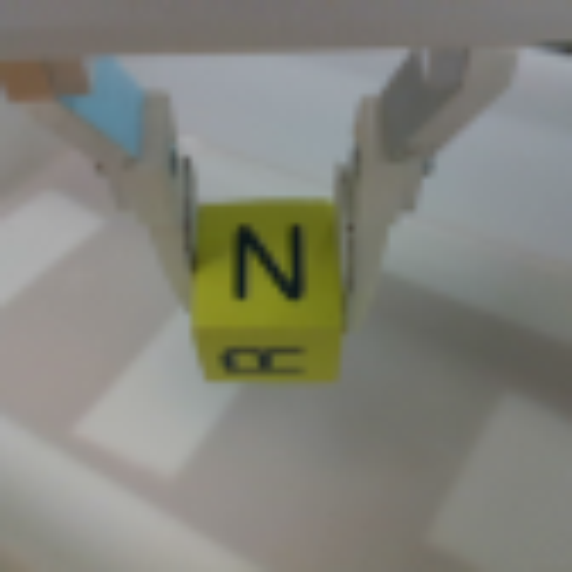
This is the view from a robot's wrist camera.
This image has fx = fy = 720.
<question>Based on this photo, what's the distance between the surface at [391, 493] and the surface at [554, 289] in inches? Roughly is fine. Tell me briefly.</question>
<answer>Measured in 3D, the distance from the surface at [391, 493] to the surface at [554, 289] is 5 in.</answer>
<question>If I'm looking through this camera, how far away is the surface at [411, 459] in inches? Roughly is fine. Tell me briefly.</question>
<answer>Relative to the camera, the surface at [411, 459] sits at a depth of 11 in.</answer>
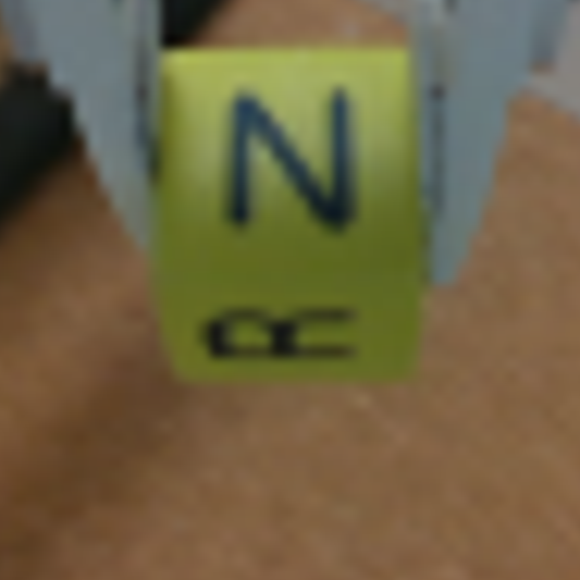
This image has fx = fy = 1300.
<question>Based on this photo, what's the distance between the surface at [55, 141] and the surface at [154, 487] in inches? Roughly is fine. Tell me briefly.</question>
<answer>Measured in 3D, the distance from the surface at [55, 141] to the surface at [154, 487] is 5 in.</answer>
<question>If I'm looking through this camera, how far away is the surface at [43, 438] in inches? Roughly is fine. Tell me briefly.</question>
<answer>Relative to the camera, the surface at [43, 438] sits at a depth of 16 in.</answer>
